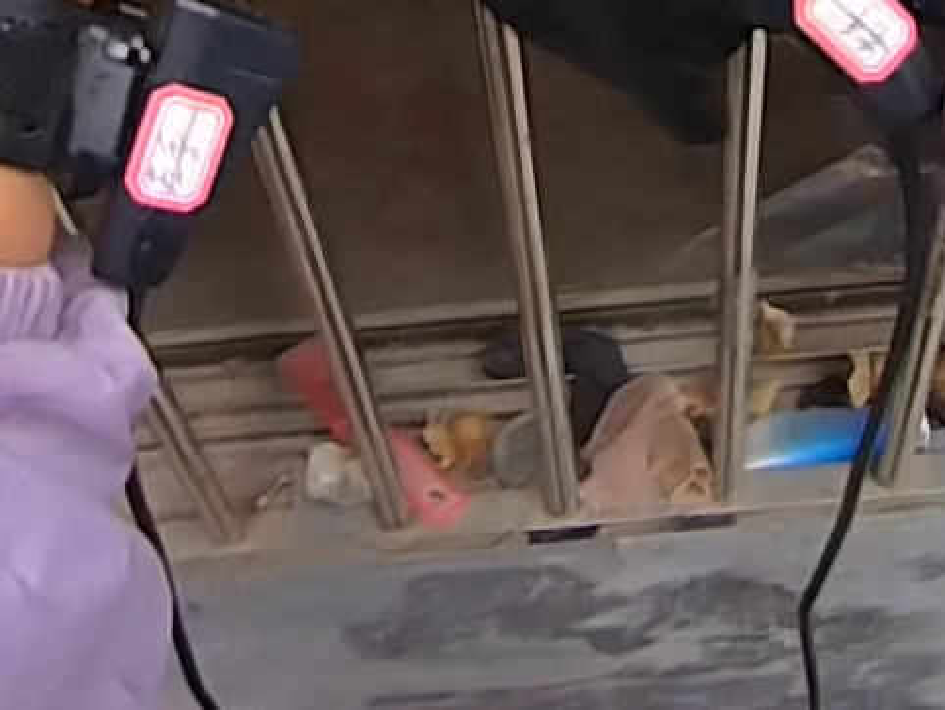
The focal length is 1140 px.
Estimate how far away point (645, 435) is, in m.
0.769
